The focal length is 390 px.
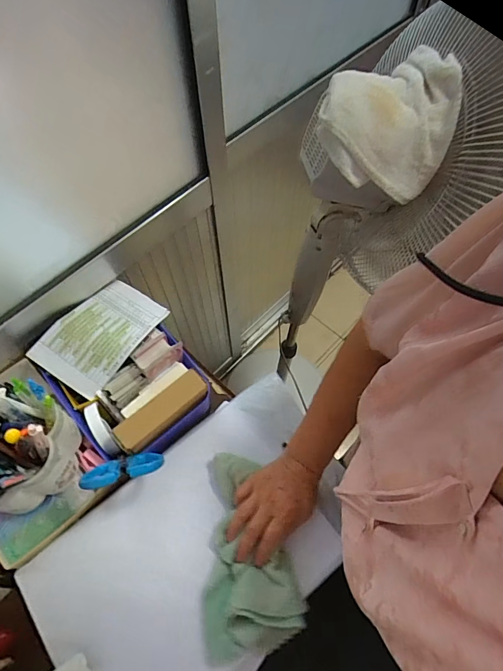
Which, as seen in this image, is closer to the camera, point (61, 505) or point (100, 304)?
point (61, 505)

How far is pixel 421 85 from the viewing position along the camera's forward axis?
493 mm

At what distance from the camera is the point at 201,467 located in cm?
59.0

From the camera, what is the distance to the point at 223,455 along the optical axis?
22.61 inches

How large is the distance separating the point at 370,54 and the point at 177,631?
46.63 inches

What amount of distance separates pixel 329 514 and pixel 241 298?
113.9 cm

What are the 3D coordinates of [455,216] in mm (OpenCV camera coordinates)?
(257, -150, 496)

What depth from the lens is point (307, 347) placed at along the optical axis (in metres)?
1.565

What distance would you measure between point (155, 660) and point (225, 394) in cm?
36.3

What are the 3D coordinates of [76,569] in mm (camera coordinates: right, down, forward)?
(-236, 315, 530)

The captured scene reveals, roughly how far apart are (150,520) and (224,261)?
985 mm

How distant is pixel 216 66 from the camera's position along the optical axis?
571 millimetres

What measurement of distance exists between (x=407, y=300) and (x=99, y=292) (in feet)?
1.699

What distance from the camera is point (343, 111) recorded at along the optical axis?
0.473m

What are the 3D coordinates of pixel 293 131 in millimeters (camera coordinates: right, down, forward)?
(97, -479, 924)

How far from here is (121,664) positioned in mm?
476

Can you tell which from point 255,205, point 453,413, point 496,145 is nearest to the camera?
point 453,413

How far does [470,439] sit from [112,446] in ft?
1.535

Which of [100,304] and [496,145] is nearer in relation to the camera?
[496,145]

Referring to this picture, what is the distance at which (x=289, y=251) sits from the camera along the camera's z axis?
4.932ft

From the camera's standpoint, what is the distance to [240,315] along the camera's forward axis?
1706mm

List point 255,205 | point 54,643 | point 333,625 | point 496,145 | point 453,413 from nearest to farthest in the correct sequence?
point 453,413, point 496,145, point 54,643, point 333,625, point 255,205
